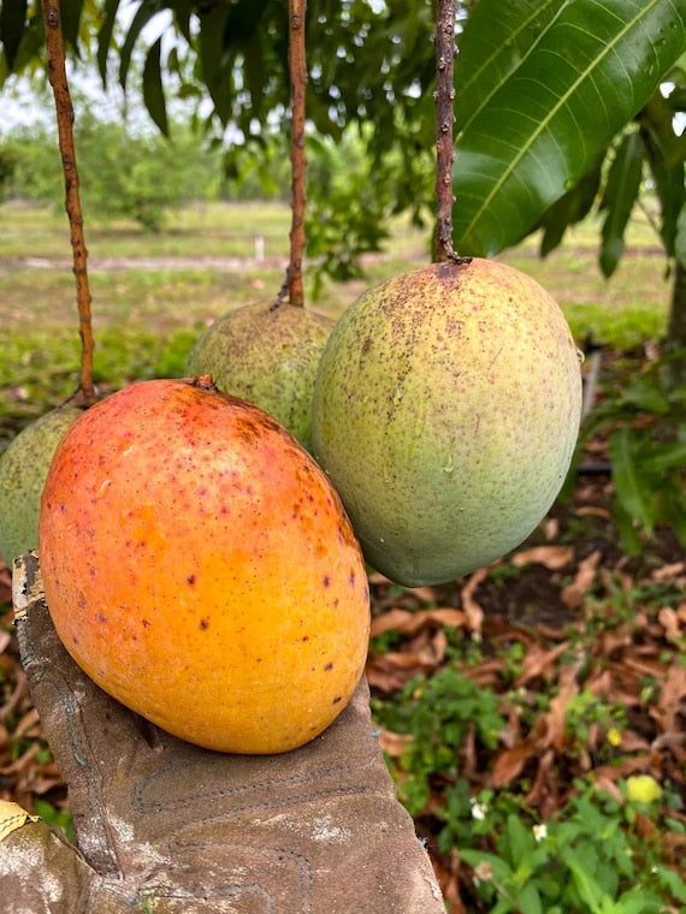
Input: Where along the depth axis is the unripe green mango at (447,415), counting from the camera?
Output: approx. 44.2 centimeters
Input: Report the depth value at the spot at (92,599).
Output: approx. 44.0 centimeters
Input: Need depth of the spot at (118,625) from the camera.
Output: approx. 43.7 centimeters
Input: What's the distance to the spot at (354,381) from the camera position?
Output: approx. 46.1 centimeters
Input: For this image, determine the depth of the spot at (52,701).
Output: approx. 49.9 centimeters
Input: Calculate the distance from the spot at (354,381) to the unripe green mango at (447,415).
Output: approx. 4.0 centimeters
